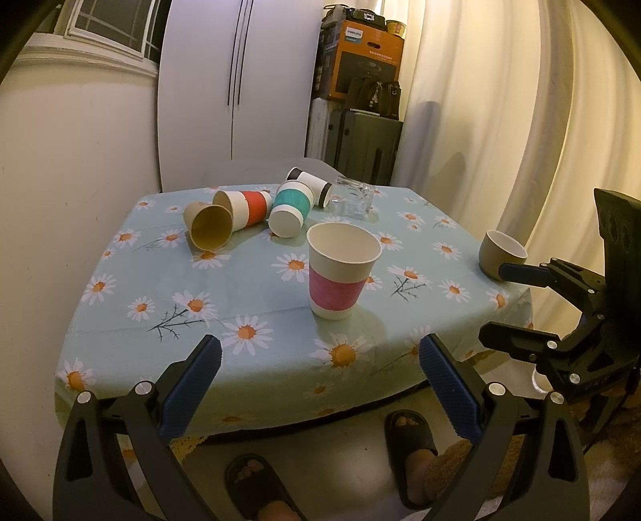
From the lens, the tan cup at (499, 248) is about 13.9 in away.
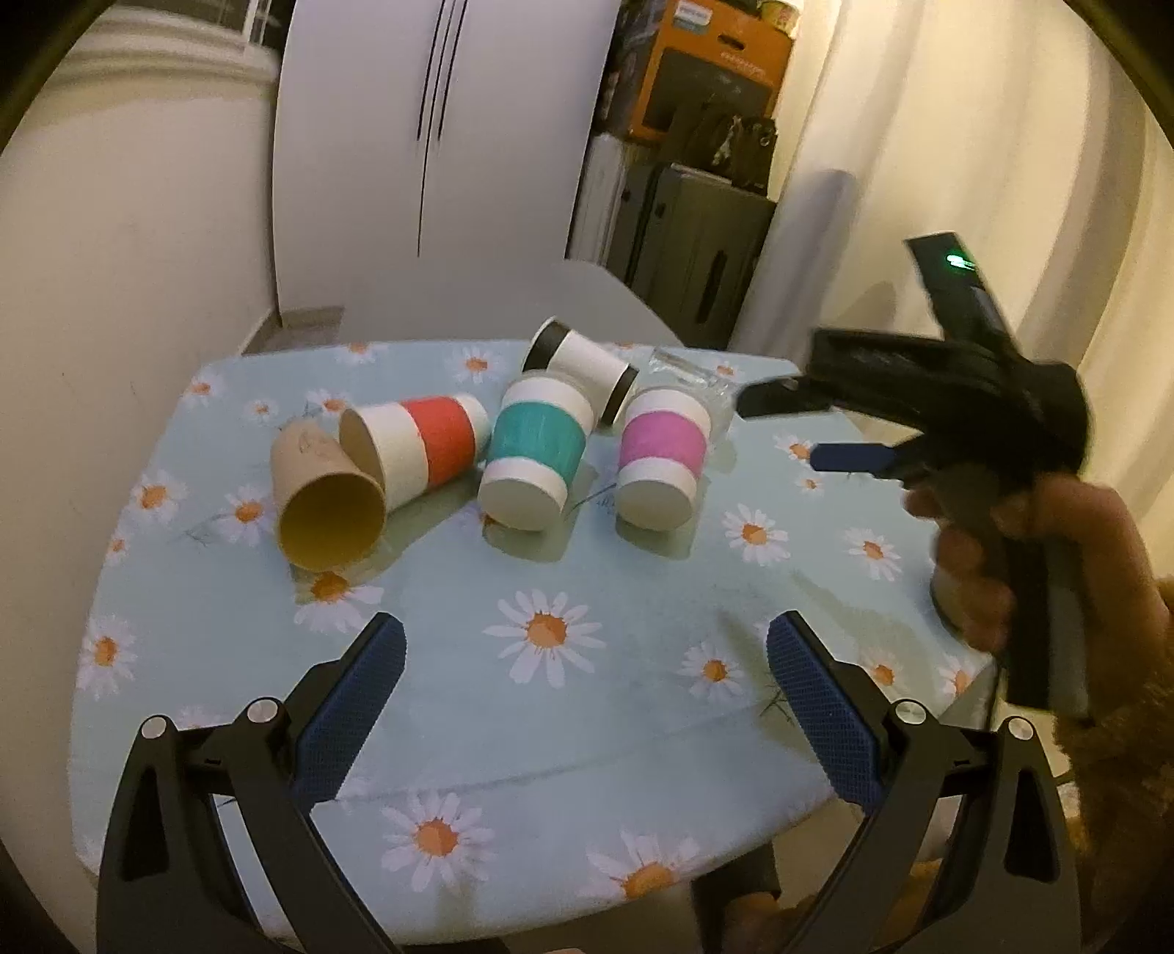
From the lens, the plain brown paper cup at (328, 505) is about 9.7 in away.
